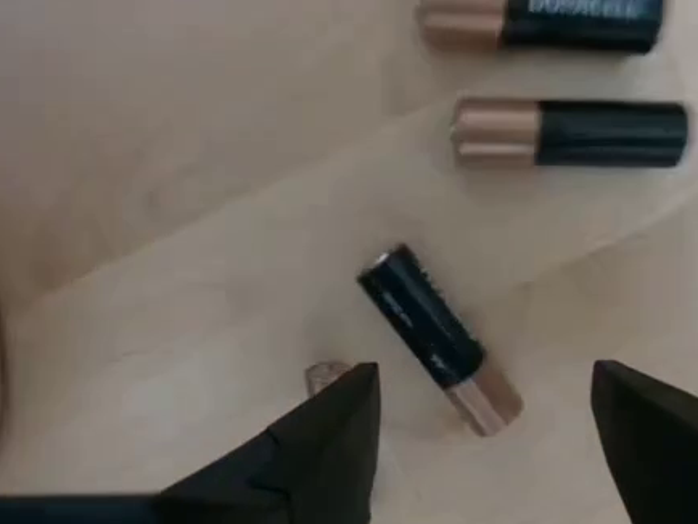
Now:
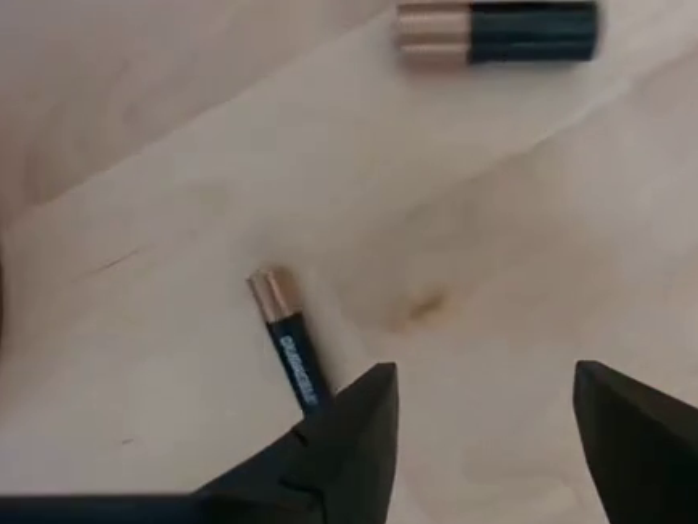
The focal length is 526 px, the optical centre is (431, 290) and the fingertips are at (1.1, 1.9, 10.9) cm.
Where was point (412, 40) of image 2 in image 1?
[472, 139]
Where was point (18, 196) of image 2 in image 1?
[26, 282]
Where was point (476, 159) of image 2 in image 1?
[536, 265]
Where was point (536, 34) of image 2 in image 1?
[616, 137]
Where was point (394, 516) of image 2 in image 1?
out of view
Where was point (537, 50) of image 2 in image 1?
[617, 154]
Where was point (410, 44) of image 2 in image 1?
[470, 143]
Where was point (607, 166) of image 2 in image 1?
[681, 274]
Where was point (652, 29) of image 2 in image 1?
out of view
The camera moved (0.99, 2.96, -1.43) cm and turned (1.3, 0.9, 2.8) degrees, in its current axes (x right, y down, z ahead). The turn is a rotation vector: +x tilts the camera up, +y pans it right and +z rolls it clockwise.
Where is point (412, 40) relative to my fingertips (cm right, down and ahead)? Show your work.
Same point in image 1: (472, 139)
Lens distortion: small
Corrected for the turn = (472, 139) rotated by (-1.3, -0.9, -2.8) degrees = (456, 150)
Disparity in y = 150 - 40 = 110 px
Pixels from centre = 150 - 290 = -140 px
Depth = (focal length * move down - pixels from centre * move ahead) / disparity = (526 * 2.96 - (-140) * (-1.43)) / 110 = (1556.96 - 200.2) / 110 = 1356.76 / 110 = 12.3 cm
Right of the camera = (x - centre x) * depth / focal length = (412 - 431) * 12.3 / 526 = -0.4 cm
Down from the camera = (y - centre y) * depth / focal length = (40 - 290) * 12.3 / 526 = -5.8 cm
Offset = (right, down, depth) - fingertips = (-0.4, -5.8, 12.3) - (1.1, 1.9, 10.9) = (-1.5, -7.7, 1.4) cm
Between the fingers? no
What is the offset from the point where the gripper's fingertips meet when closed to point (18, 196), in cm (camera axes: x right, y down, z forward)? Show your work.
Same point in image 1: (26, 282)
Lens distortion: small
Corrected for the turn = (26, 282) rotated by (-1.3, -0.9, -2.8) degrees = (13, 314)
Disparity in y = 314 - 196 = 118 px
Pixels from centre = 314 - 290 = 24 px
Depth = (focal length * move down - pixels from centre * move ahead) / disparity = (526 * 2.96 - 24 * (-1.43)) / 118 = (1556.96 - (-34.32)) / 118 = 1591.28 / 118 = 13.5 cm
Right of the camera: about -10.8 cm
Down from the camera: about -2.4 cm
Offset = (right, down, depth) - fingertips = (-10.8, -2.4, 13.5) - (1.1, 1.9, 10.9) = (-11.9, -4.3, 2.6) cm
Between the fingers? no
